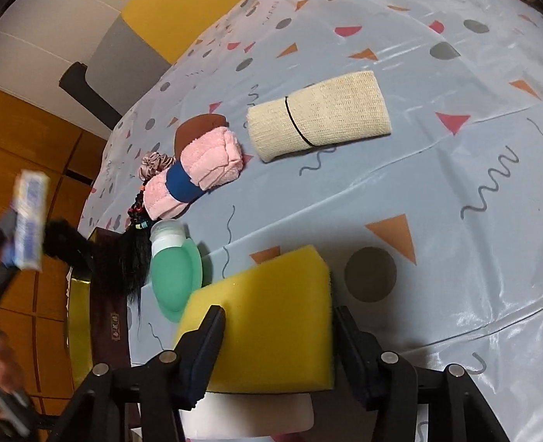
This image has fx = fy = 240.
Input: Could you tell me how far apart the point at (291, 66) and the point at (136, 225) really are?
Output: Looks like 25.2 centimetres.
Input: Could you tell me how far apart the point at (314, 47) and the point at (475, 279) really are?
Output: Looks like 27.4 centimetres.
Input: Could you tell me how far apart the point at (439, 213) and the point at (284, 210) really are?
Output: Looks like 10.4 centimetres.
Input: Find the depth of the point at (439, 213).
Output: It's about 11.0 centimetres away.
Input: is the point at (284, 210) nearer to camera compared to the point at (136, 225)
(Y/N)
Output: Y
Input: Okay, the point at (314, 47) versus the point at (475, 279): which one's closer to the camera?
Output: The point at (475, 279), it seems.
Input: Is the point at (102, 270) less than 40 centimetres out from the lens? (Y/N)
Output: Y
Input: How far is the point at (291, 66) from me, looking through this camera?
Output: About 23.2 centimetres.
